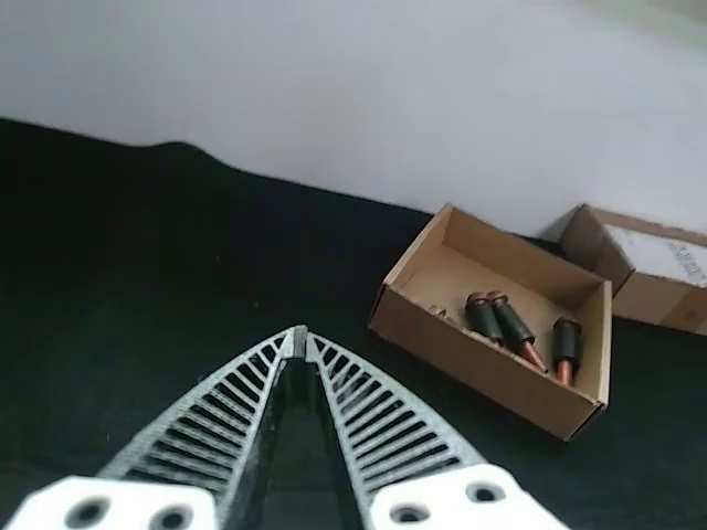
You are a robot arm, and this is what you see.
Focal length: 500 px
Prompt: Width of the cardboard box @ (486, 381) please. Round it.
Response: ~16 centimetres.

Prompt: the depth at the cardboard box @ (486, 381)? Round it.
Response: ~34 centimetres.

